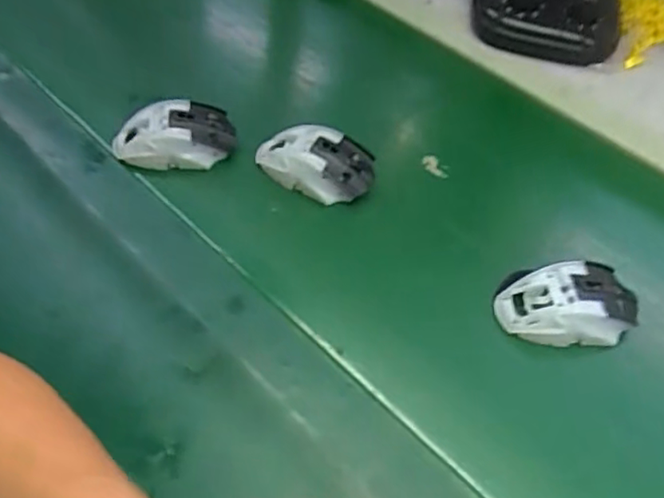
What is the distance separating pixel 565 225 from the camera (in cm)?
56.4

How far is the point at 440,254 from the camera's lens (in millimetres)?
562

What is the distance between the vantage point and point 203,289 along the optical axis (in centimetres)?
52.7

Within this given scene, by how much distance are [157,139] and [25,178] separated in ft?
0.422

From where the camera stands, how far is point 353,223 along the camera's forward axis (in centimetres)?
58.3

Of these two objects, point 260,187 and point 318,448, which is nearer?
point 318,448

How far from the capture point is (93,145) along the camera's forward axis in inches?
23.90

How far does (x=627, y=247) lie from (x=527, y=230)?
0.088m

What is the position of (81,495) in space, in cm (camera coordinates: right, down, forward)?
(-10.9, 10.7, 27.1)

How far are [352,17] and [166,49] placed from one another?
0.367 m

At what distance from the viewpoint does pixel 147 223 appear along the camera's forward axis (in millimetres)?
571

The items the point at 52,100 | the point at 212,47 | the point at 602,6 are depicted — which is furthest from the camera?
the point at 212,47

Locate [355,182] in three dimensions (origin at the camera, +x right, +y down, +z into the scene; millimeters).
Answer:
(22, -63, 587)

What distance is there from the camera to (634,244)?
22.13 inches

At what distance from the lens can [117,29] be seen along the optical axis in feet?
3.121

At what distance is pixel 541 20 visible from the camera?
0.707 meters

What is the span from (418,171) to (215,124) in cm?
20.3

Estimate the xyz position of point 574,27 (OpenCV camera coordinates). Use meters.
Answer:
(0.268, -0.245, 0.692)

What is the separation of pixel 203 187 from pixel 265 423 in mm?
248

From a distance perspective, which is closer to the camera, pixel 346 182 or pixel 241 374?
pixel 241 374

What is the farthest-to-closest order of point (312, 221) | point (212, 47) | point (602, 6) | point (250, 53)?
1. point (212, 47)
2. point (250, 53)
3. point (602, 6)
4. point (312, 221)

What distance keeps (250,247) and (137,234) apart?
0.334 feet

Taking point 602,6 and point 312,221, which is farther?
point 602,6
